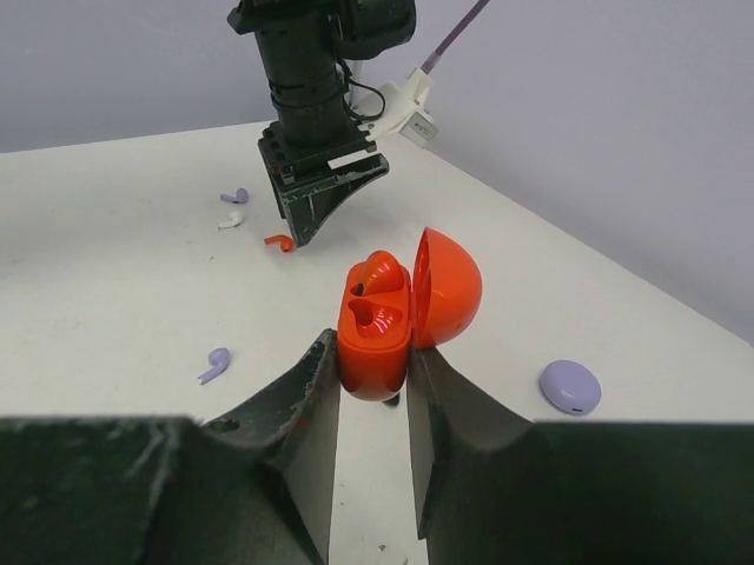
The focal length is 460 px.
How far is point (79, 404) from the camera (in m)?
0.31
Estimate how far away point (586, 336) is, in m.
0.46
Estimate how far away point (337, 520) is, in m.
0.28
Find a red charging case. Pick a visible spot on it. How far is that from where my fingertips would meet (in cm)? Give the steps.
Where the fingertips would meet: at (374, 340), depth: about 14.9 cm
Red charging case: at (383, 311), depth: about 13.0 cm
Forward = object depth - fingertip depth = 13.0 - 14.9 = -1.9 cm
Right of the fingertips: about 0.3 cm
Down from the fingertips: about -1.0 cm
Total distance = sqrt(forward^2 + right^2 + down^2) = sqrt((-1.9)^2 + 0.3^2 + (-1.0)^2) = 2.2 cm
